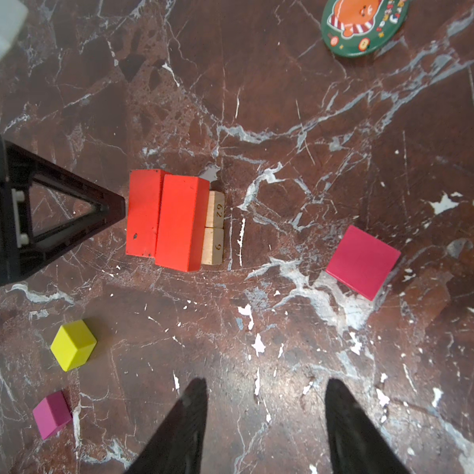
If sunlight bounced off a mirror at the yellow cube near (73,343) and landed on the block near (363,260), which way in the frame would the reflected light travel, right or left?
right

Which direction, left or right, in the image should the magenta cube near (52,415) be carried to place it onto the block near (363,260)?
right

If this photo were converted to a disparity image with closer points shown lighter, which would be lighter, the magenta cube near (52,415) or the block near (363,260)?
the block

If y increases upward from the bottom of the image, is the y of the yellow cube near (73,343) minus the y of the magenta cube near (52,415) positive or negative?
positive

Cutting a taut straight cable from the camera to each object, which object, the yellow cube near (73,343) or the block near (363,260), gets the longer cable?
the yellow cube

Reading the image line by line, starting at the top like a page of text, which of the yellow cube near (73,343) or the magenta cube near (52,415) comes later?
the magenta cube

